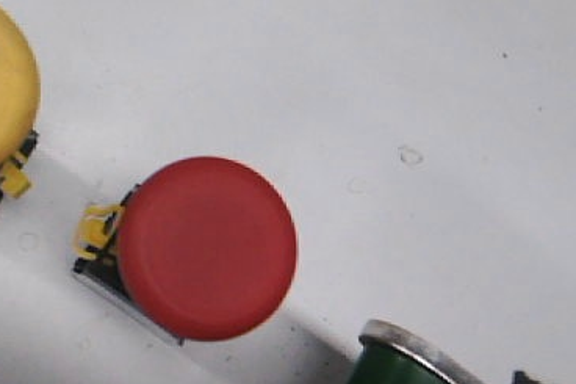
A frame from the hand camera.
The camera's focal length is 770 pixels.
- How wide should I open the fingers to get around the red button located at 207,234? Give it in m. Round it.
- 0.04 m or so.
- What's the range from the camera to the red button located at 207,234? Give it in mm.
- About 159 mm.
